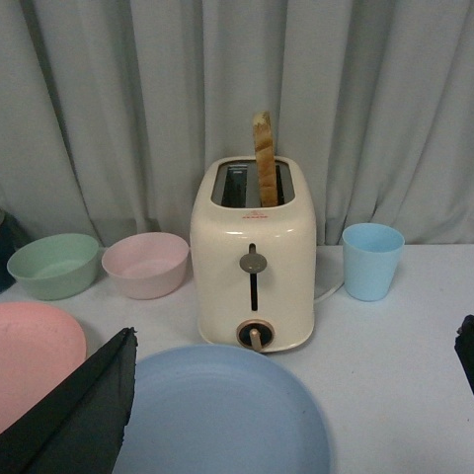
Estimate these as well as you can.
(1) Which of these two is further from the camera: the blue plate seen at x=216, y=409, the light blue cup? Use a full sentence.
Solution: Between the blue plate seen at x=216, y=409 and the light blue cup, the one lying at greater depth is the light blue cup.
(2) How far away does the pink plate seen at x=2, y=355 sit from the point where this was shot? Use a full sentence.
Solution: From where the picture was taken, the pink plate seen at x=2, y=355 is about 44.1 centimetres away.
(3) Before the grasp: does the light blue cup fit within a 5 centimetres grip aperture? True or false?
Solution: false
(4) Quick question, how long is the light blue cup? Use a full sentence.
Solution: The length of the light blue cup is about 10.1 centimetres.
